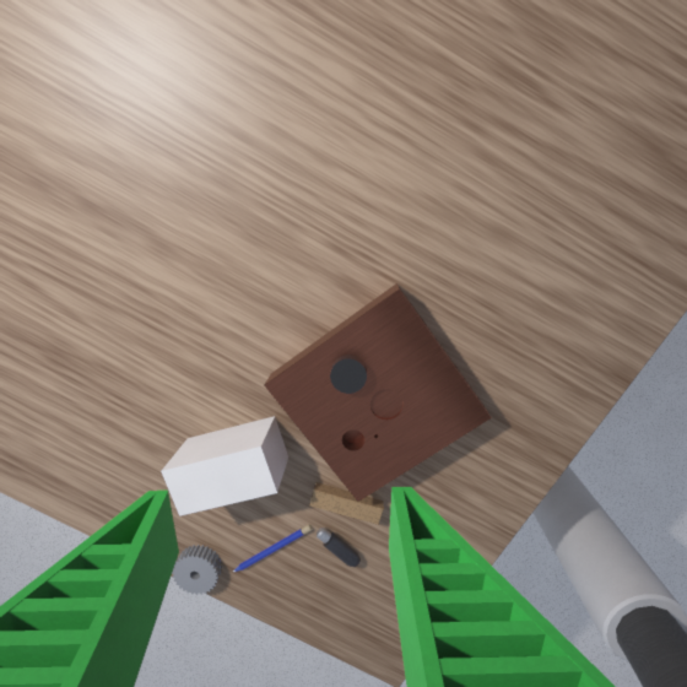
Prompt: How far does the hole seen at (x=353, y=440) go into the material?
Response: 17 millimetres

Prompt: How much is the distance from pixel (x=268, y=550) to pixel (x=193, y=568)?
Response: 83 millimetres

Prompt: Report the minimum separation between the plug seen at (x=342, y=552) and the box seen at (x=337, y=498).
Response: 27 millimetres

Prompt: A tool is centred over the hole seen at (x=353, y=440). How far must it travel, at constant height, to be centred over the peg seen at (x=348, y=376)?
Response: 69 millimetres

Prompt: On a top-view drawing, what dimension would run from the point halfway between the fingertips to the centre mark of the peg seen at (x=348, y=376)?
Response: 82 millimetres

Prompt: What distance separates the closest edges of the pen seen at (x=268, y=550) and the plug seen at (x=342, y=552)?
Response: 6 millimetres

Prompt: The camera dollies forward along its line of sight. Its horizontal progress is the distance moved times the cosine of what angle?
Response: 75 degrees

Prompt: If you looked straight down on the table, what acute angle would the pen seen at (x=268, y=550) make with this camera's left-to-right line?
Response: 34 degrees

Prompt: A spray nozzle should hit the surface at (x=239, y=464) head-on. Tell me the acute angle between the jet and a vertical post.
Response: 0 degrees

